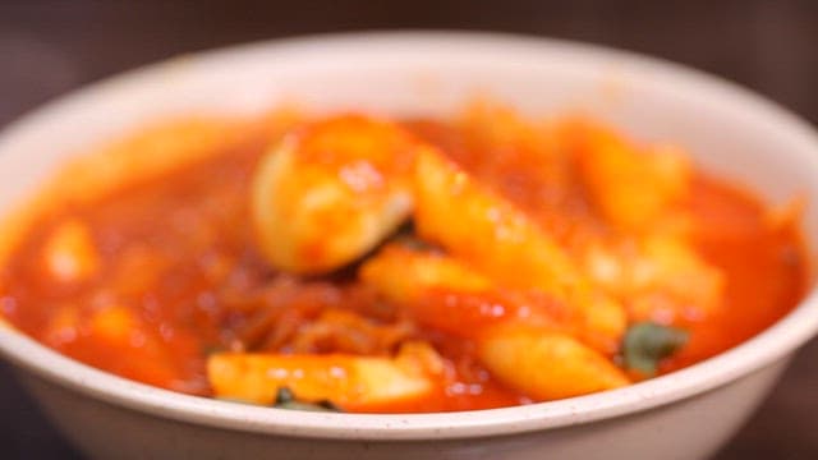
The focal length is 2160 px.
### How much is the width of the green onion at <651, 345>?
I'd estimate 0.013 m.

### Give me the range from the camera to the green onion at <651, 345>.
Maybe 0.547 m.

